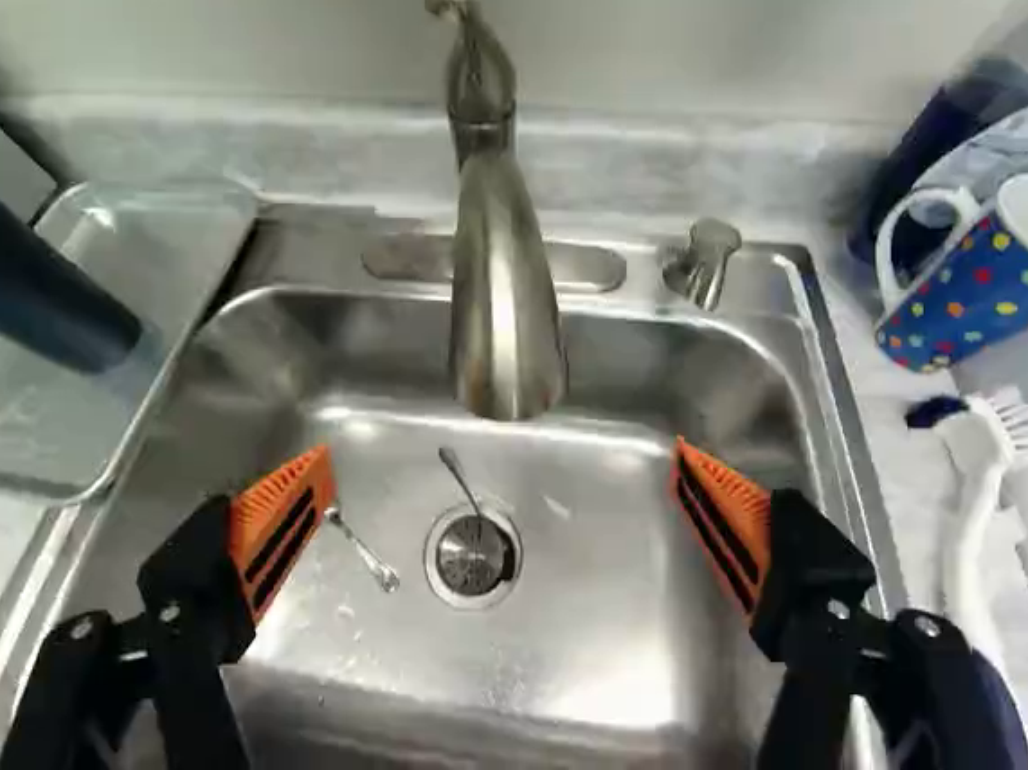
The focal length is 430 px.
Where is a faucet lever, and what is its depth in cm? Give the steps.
Pixel: (481, 80)
Opposite edges: (445, 76), (510, 62)
Span in pixels = √((510 - 445)² + (76 - 62)²) = 66 px
Real span ≈ 4.1 cm
Depth = focal length · real span / span in pixels = 430 · 4.1 / 66 = 26.7 cm
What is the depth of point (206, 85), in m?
0.414
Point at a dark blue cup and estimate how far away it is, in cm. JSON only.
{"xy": [33, 286], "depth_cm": 30.3}
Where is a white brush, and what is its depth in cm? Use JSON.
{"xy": [973, 508], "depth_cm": 30.9}
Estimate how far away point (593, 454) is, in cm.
53.5
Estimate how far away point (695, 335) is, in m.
0.399
